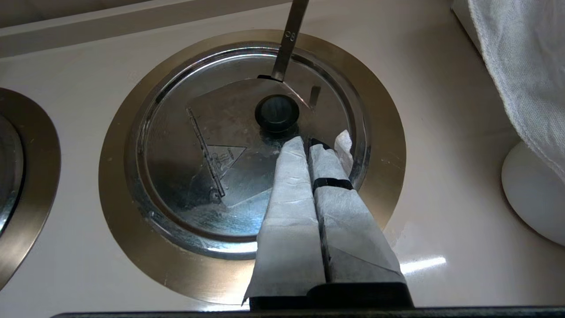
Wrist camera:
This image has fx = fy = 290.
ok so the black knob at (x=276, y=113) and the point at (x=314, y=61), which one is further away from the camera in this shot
point at (x=314, y=61)
